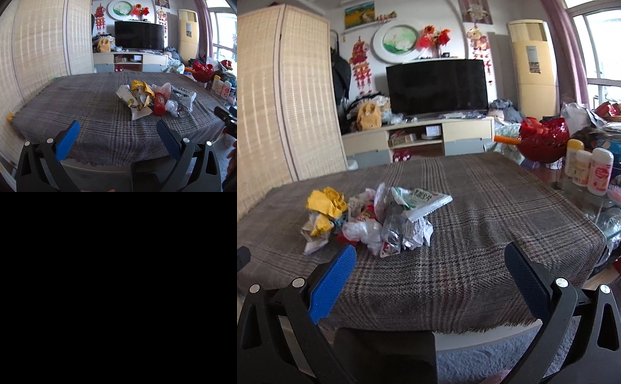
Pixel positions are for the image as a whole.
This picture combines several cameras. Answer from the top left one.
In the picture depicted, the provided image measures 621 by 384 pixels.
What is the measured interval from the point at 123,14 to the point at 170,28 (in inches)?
44.90

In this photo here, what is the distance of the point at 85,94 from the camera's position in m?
0.367

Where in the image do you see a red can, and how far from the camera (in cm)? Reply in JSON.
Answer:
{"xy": [159, 105], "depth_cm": 24.5}

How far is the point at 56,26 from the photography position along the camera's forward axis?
46.5 centimetres

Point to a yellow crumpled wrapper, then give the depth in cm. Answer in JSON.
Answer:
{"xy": [143, 90], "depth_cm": 23.9}

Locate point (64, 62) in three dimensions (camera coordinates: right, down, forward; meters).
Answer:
(-0.453, -0.281, 0.660)

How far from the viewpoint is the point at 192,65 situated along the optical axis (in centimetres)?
130.6

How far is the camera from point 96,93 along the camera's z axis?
1.226 ft

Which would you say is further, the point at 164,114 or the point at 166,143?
the point at 164,114

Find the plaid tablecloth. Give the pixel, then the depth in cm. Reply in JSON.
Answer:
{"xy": [91, 102], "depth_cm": 31.1}

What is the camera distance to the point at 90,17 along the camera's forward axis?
2.731 ft

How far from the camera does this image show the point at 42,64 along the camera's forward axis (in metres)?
0.510

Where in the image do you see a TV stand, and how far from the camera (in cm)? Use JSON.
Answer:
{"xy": [131, 61], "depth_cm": 161.7}

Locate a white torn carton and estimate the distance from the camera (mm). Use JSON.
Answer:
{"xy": [126, 96], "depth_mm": 282}

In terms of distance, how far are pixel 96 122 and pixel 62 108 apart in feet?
0.485

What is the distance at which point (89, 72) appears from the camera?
3.591 ft

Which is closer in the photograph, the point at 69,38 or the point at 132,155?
the point at 132,155

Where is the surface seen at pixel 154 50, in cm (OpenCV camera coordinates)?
(76.9, -96.8, 173.7)

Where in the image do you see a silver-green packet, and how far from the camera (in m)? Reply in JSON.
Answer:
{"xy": [185, 93], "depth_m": 0.246}

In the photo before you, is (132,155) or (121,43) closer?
(132,155)

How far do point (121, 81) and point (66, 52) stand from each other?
1.842 ft

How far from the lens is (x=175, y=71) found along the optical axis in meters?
1.402

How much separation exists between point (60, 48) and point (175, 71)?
5.499 feet
